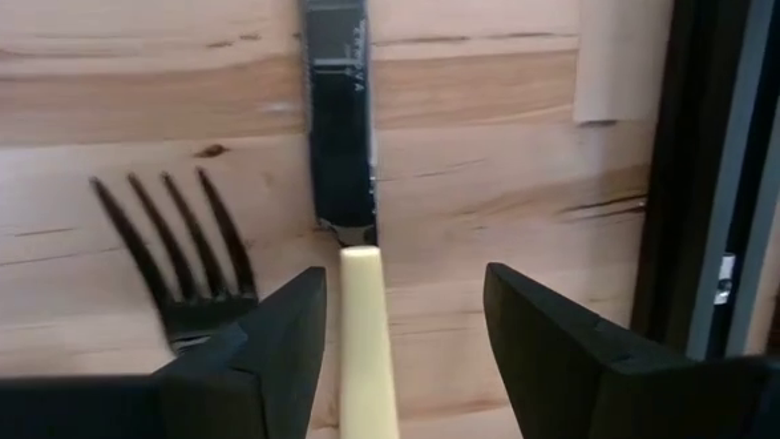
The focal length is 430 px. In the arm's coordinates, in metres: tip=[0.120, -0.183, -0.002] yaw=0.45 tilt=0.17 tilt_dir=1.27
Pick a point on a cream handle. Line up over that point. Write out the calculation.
Cream handle: at (364, 347)
Going straight down, the gripper lands at: (402, 277)
Gap right in the image ≈ -0.010 m
Gap up in the image ≈ -0.018 m
Image right, in the arm's axes = (cos(yaw), sin(yaw)) = (cos(0.45), sin(0.45)) = (0.900, 0.435)
Image up, in the arm's axes = (-sin(yaw), cos(yaw)) = (-0.435, 0.900)
Move = gap right × image right + gap up × image up = -0.010 × (0.900, 0.435) + (-0.018) × (-0.435, 0.900) = (-0.001, -0.021) m
New position = tip + move = (0.120, -0.183) + (-0.001, -0.021) = (0.119, -0.204) m
Distance to move = √((-0.001)² + (-0.021)²) = 0.021 m
Already lined up (within 0.02 m)? 0.021 ≥ 0.02, so no
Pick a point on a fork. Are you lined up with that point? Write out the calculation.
Fork: at (178, 254)
Going straight down, the gripper lands at: (402, 277)
Gap right in the image ≈ -0.056 m
Gap up in the image ≈ 0.009 m
Image right, in the arm's axes = (cos(yaw), sin(yaw)) = (cos(0.45), sin(0.45)) = (0.900, 0.435)
Image up, in the arm's axes = (-sin(yaw), cos(yaw)) = (-0.435, 0.900)
Move = gap right × image right + gap up × image up = -0.056 × (0.900, 0.435) + 0.009 × (-0.435, 0.900) = (-0.054, -0.016) m
New position = tip + move = (0.120, -0.183) + (-0.054, -0.016) = (0.066, -0.199) m
Distance to move = √((-0.054)² + (-0.016)²) = 0.056 m
Lined up (within 0.02 m)? 0.056 ≥ 0.02, so no
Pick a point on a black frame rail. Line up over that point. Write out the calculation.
Black frame rail: at (714, 168)
Going straight down, the gripper lands at: (402, 277)
Gap right in the image ≈ 0.075 m
Gap up in the image ≈ 0.029 m
Image right, in the arm's axes = (cos(yaw), sin(yaw)) = (cos(0.45), sin(0.45)) = (0.900, 0.435)
Image up, in the arm's axes = (-sin(yaw), cos(yaw)) = (-0.435, 0.900)
Move = gap right × image right + gap up × image up = 0.075 × (0.900, 0.435) + 0.029 × (-0.435, 0.900) = (0.055, 0.059) m
New position = tip + move = (0.120, -0.183) + (0.055, 0.059) = (0.175, -0.124) m
Distance to move = √(0.055² + 0.059²) = 0.081 m
Already lined up (within 0.02 m)? 0.081 ≥ 0.02, so no
